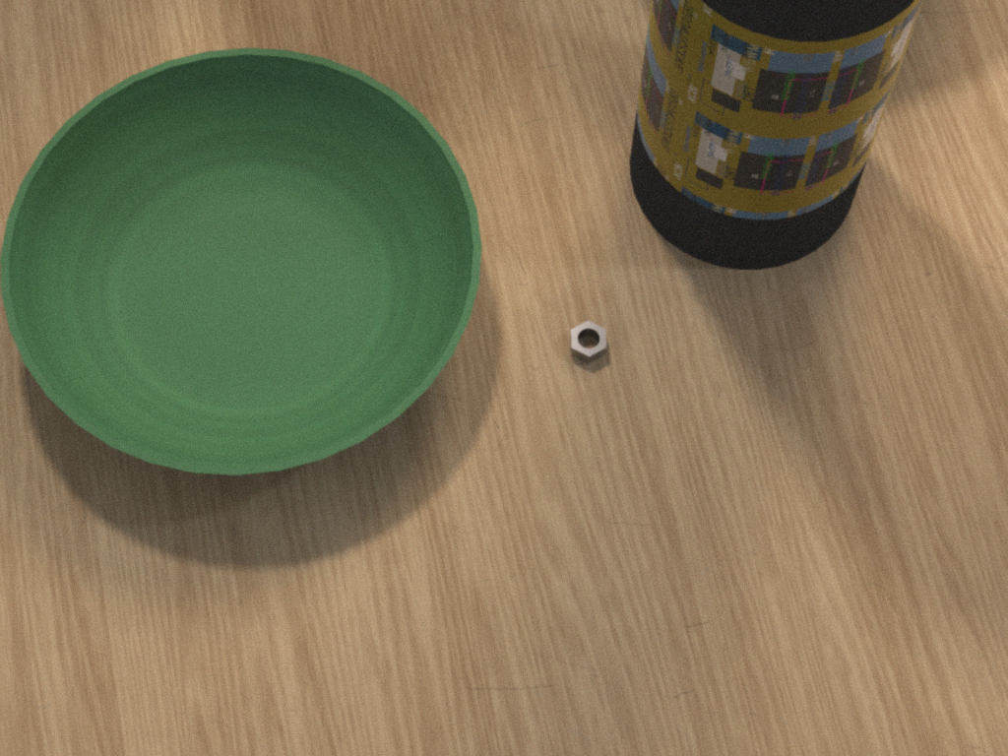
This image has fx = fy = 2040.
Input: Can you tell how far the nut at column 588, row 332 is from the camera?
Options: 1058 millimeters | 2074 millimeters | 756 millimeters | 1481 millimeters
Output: 756 millimeters
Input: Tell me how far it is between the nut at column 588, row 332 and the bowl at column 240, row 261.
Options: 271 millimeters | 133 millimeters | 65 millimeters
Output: 133 millimeters
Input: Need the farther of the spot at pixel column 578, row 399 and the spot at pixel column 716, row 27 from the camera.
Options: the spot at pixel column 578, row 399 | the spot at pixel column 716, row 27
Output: the spot at pixel column 578, row 399
